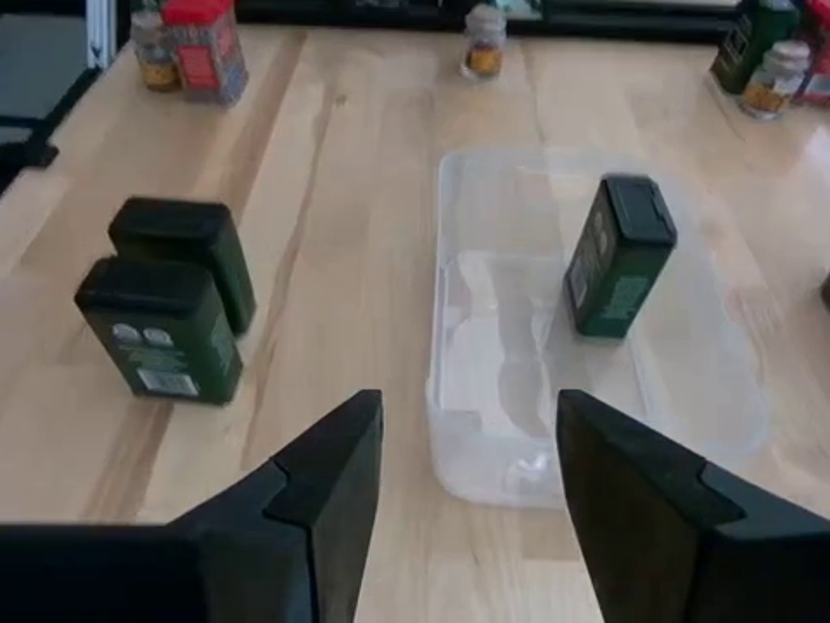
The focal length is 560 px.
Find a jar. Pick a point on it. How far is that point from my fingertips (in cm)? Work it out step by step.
Where the fingertips would meet: at (469, 408), depth ≈ 10.9 cm
Jar: at (777, 80), depth ≈ 50.1 cm
Ahead = object depth − fingertip depth = 50.1 − 10.9 = 39.2 cm
Right of the fingertips ≈ 31.7 cm
Down from the fingertips ≈ -22.9 cm
Straight-line distance = √(ahead² + right² + down²) = √(39.2² + 31.7² + (-22.9)²) = 55.4 cm
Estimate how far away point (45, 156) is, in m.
0.44
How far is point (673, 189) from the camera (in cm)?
45.1
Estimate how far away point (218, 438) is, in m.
0.30
